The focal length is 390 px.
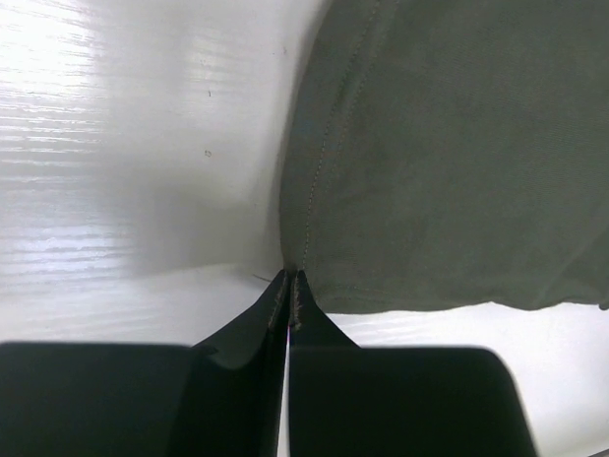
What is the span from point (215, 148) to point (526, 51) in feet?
0.423

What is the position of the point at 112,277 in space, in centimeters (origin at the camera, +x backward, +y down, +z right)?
(-13.9, 1.8, -7.0)

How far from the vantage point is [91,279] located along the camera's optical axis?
13.7cm

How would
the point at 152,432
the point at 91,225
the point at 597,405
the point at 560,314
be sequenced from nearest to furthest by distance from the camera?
the point at 152,432 < the point at 91,225 < the point at 560,314 < the point at 597,405

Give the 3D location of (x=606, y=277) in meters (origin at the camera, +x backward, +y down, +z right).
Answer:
(-0.237, 0.030, 0.188)

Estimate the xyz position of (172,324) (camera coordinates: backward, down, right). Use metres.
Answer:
(-0.156, 0.039, -0.053)

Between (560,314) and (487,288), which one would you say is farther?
(560,314)

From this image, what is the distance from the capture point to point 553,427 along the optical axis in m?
0.332

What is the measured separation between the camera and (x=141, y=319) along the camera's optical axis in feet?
0.492

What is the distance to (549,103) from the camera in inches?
6.67

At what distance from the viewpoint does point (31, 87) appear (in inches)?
4.31

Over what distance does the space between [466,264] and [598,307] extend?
0.161 meters

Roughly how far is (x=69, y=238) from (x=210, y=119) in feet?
0.203

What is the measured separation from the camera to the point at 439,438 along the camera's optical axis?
29mm

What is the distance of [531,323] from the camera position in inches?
9.91

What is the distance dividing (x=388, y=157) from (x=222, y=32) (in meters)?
0.074

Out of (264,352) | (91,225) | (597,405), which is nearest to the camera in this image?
(264,352)

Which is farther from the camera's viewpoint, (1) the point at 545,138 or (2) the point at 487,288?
(2) the point at 487,288

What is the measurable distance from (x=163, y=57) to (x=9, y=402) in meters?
0.111

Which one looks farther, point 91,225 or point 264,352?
point 91,225

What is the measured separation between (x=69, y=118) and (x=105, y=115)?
10mm

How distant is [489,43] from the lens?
0.483 ft

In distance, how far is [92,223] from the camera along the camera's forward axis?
0.426 ft
